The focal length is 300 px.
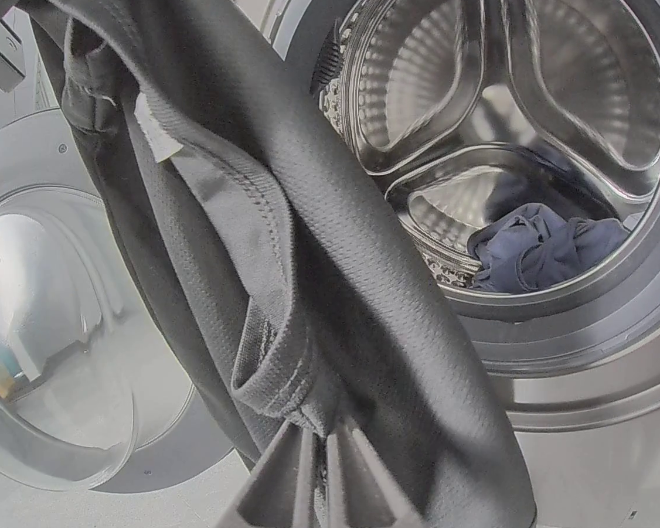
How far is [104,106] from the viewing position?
0.095 metres

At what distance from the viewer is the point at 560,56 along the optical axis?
28.8 centimetres

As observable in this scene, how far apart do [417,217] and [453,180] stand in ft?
0.322

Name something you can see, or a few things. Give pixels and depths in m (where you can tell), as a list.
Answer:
- garment [278,269]
- drum [537,245]: 0.281 m

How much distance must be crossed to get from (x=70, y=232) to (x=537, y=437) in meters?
0.459

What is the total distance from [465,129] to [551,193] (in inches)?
6.14

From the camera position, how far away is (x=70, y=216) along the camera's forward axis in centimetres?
22.5

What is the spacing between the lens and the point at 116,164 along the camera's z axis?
11.7 cm

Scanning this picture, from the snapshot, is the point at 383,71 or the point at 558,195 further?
the point at 383,71

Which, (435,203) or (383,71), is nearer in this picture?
(383,71)

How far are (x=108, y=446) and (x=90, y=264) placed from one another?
0.715 feet

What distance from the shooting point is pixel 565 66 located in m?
0.290

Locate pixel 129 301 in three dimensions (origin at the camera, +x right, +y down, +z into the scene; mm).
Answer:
(-188, 37, 253)

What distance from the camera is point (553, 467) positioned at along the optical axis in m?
0.220

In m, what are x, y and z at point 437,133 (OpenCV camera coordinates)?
(0.165, -0.197, 0.428)

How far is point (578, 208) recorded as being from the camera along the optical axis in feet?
1.180

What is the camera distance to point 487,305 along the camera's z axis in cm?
26.7
